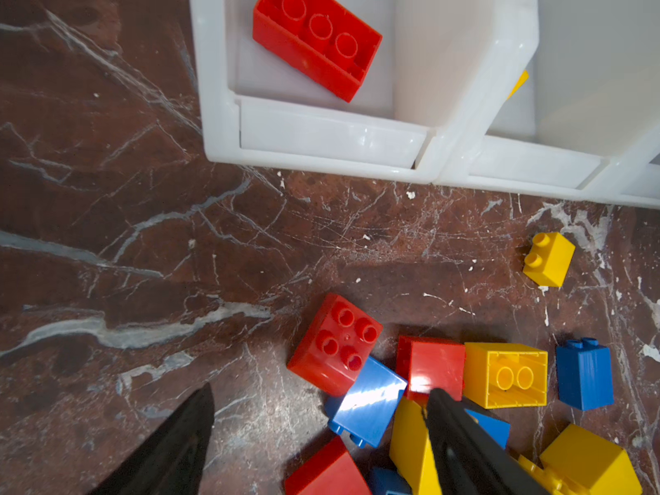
**Question:** An arm moving in from the image's right side grabs the first object it reaches horizontally. Which is it, the blue lego @ x=360, y=413 or the yellow lego @ x=506, y=380?
**Answer:** The yellow lego.

**Question:** Which way in the image should the yellow lego @ x=506, y=380 be dragged so it ends up nearer the red lego @ x=310, y=31, left or right?
**Answer:** Left.

**Question:** If a banner gradually covered the image from the bottom up, which of the yellow lego @ x=506, y=380 or the red lego @ x=310, y=31 would be hidden first?
**Answer:** The yellow lego.

